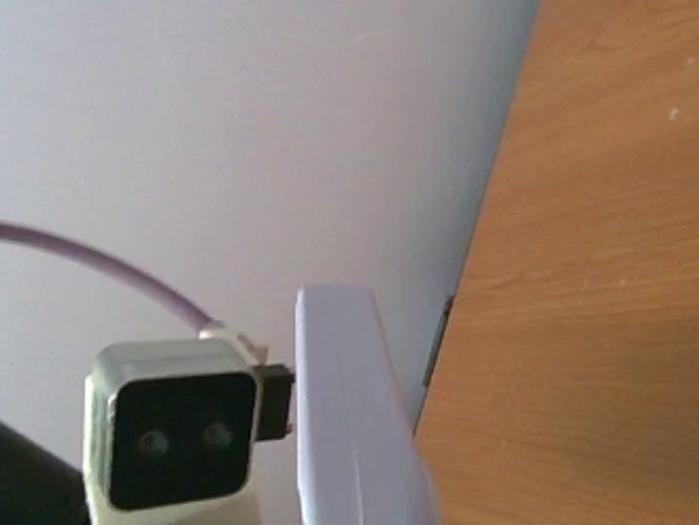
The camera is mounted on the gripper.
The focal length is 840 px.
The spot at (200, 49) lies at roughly 0.72 m from the camera.
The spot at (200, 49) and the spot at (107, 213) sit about 0.16 m from each other.
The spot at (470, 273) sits 0.68 m from the camera.
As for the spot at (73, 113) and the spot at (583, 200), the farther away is the spot at (73, 113).
